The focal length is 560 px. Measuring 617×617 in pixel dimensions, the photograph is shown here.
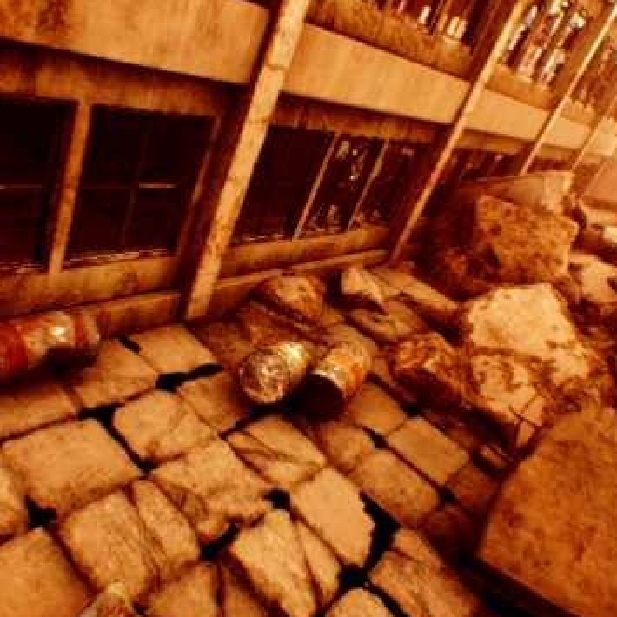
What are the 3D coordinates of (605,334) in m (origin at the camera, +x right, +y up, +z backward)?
(4.61, -0.40, -8.97)

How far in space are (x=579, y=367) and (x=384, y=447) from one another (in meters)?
3.28

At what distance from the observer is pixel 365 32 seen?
640 cm

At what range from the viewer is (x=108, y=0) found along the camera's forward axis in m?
3.81

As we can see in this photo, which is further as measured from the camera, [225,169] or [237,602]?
[225,169]

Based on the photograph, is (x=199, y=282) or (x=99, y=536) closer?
(x=99, y=536)

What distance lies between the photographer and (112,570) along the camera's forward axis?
11.9 feet

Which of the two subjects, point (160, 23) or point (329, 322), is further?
point (329, 322)

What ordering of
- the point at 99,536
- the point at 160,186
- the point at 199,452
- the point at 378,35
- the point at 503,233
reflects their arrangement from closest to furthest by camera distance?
the point at 99,536
the point at 199,452
the point at 160,186
the point at 378,35
the point at 503,233

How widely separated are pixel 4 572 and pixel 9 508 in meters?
0.45

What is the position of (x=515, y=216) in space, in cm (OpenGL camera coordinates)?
(370, 167, -1026)

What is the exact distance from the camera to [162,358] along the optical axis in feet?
19.0

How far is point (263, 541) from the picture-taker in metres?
4.30

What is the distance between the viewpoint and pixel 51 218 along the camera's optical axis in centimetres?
465

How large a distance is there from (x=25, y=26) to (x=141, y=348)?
10.5ft

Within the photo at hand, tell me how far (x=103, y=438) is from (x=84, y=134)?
8.27ft

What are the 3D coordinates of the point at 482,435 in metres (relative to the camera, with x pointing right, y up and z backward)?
(2.10, -1.55, -6.96)

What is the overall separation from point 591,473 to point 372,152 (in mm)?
5138

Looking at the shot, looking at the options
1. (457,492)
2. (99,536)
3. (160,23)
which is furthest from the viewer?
(457,492)

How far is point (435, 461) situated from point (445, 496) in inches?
17.1

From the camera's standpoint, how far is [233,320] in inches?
282

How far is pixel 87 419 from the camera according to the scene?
15.6 feet

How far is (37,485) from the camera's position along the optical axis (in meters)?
4.02
